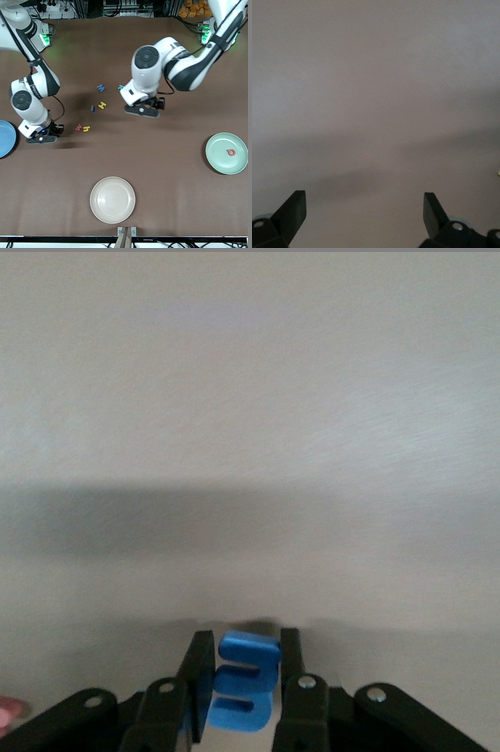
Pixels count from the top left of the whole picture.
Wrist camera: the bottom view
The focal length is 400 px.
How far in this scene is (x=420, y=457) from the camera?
0.538 ft

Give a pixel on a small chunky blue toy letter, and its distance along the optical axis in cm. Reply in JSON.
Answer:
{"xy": [240, 681], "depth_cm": 14.5}

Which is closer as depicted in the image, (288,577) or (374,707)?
(374,707)

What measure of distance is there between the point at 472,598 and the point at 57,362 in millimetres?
200

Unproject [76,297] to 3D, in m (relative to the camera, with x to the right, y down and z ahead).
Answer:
(-0.071, -0.084, 0.169)

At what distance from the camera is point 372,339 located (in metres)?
0.162

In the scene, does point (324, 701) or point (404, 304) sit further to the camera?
point (404, 304)

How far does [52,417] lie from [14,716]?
0.127 meters

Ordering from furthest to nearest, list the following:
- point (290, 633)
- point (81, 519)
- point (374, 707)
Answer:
point (81, 519) > point (290, 633) > point (374, 707)

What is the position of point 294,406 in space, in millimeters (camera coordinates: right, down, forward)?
(18, -39, 166)

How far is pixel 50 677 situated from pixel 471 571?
0.187 meters

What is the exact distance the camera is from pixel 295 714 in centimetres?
9.9

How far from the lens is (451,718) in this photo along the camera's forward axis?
0.556 feet

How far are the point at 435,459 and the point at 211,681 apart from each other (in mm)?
125

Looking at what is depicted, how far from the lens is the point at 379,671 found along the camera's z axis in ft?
0.558

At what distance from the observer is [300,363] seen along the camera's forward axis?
165 mm

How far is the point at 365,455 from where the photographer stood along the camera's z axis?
0.165 metres

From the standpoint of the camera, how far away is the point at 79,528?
0.571 feet
